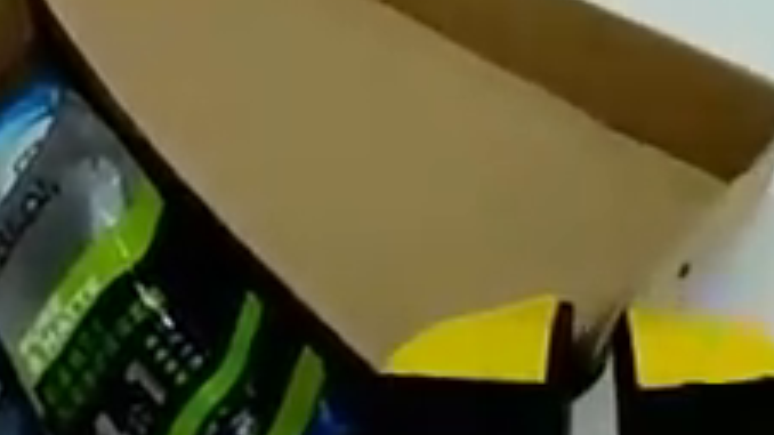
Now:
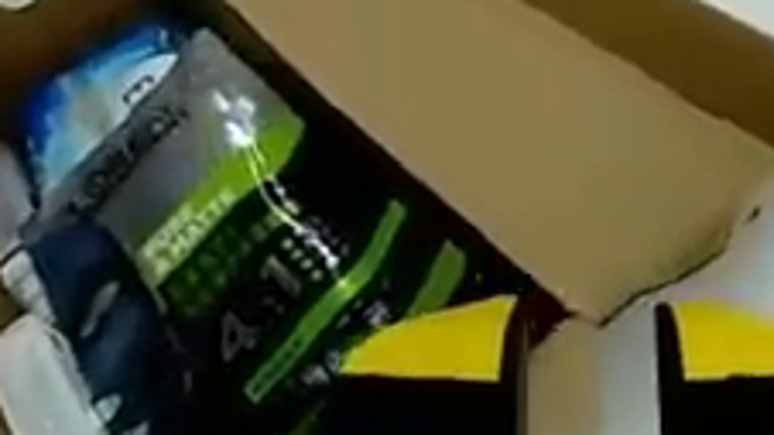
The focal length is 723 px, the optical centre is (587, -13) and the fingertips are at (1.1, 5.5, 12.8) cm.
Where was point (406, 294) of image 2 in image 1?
[271, 402]
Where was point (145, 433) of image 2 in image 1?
out of view
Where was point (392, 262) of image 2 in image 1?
[254, 363]
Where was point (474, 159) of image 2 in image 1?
[364, 219]
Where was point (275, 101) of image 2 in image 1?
[138, 174]
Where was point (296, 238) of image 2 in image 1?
[160, 333]
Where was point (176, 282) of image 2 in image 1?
[50, 383]
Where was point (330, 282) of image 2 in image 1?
[195, 386]
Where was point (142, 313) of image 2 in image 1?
[22, 416]
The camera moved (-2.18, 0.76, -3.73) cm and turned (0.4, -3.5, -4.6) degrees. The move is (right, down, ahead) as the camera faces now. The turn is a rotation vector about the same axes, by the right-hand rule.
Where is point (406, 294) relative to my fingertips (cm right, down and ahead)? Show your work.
Match in image 1: (271, 402)
Lens distortion: too large to triangulate
Estimated depth ~ 16.8 cm
Right of the camera ~ -4.6 cm
Down from the camera ~ 7.8 cm
Offset = (right, down, depth) - fingertips = (-4.6, 7.8, 16.8) - (1.1, 5.5, 12.8) = (-5.7, 2.3, 4.0) cm
Would the fingertips close on that exact spot? no
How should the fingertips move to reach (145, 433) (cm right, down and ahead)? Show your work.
Match in image 1: out of view, so can't triangulate
Estimated depth ~ 14.5 cm
Right of the camera ~ -12.4 cm
Down from the camera ~ 12.5 cm
Offset = (right, down, depth) - fingertips = (-12.4, 12.5, 14.5) - (1.1, 5.5, 12.8) = (-13.5, 7.0, 1.7) cm
Would the fingertips close on that exact spot? no
